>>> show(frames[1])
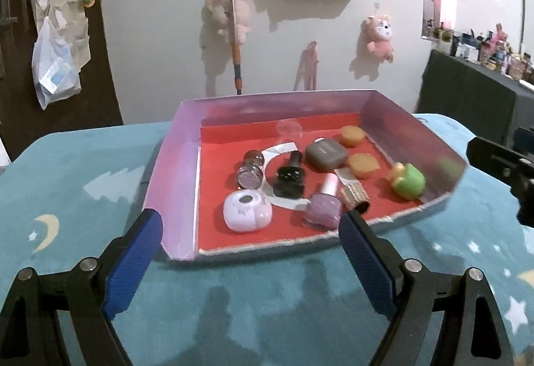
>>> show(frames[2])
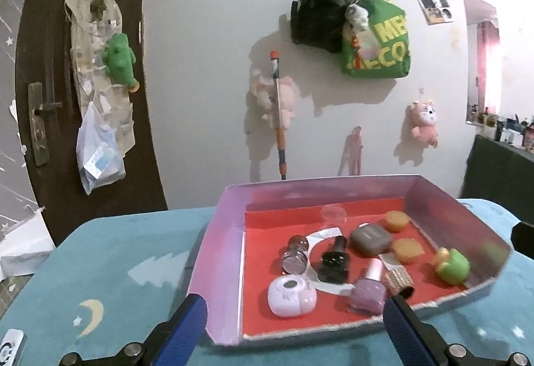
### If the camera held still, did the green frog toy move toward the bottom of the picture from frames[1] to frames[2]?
Yes.

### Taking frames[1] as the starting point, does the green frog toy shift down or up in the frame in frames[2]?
Down.

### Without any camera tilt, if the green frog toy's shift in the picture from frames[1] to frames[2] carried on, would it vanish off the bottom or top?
Bottom.

